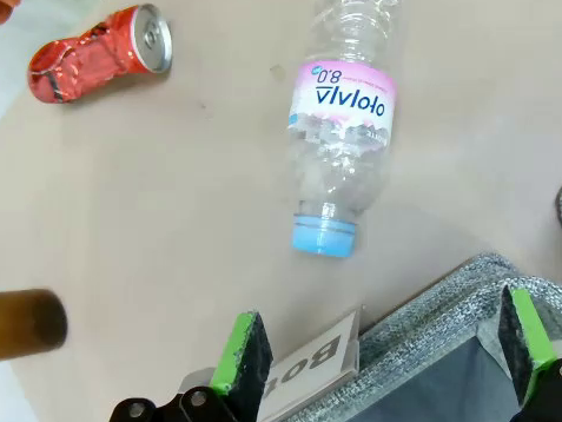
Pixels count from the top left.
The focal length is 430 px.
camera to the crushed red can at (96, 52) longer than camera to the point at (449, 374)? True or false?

true

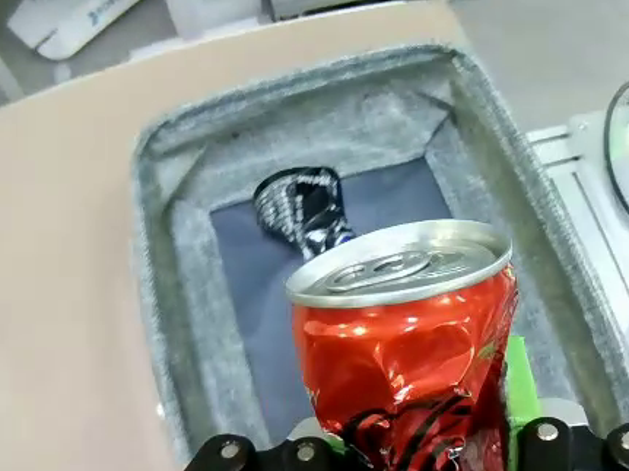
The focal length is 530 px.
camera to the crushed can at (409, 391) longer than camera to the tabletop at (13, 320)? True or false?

false

